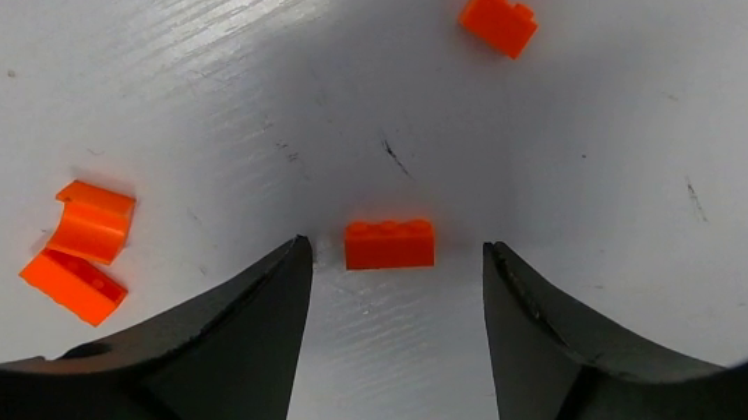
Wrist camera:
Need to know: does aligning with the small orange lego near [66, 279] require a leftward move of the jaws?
yes
